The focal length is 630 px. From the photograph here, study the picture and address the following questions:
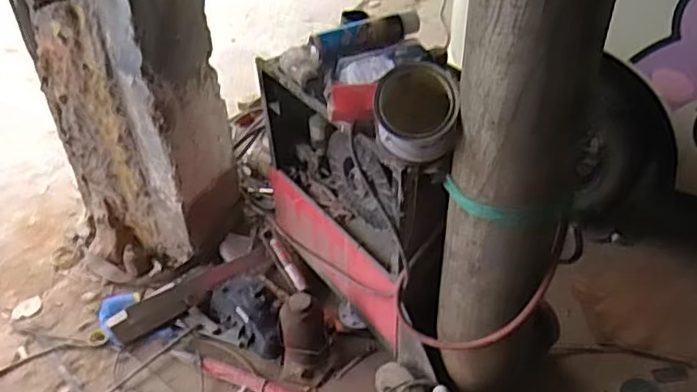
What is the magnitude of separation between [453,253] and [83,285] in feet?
3.991

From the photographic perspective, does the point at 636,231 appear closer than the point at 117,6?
No

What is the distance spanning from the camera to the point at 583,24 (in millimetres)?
930

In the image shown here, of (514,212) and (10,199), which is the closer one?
(514,212)

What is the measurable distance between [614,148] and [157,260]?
1.426 m

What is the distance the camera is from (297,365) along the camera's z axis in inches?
67.58

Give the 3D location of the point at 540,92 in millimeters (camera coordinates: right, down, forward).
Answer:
(293, -157, 970)

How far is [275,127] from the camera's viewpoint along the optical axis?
170.6cm

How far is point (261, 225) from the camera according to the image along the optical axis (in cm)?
206.3

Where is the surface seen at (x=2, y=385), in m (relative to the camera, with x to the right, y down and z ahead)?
(-0.938, 0.511, 1.687)

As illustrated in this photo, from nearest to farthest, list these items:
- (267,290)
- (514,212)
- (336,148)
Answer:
(514,212) → (336,148) → (267,290)

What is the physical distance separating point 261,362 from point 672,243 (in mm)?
1252

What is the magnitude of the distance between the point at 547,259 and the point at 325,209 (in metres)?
0.626

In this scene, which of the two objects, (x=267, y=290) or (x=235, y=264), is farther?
(x=235, y=264)

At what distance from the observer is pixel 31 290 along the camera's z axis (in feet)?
6.327

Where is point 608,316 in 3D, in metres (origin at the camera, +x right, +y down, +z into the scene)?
(0.746, 0.347, 1.817)

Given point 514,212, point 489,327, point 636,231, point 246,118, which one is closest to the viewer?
point 514,212

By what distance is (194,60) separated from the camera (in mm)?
1648

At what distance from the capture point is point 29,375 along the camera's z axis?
1705 mm

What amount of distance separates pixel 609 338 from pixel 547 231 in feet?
2.487

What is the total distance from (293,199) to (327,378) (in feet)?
1.637

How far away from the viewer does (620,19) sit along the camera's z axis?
65.53 inches

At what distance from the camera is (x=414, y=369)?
60.87 inches
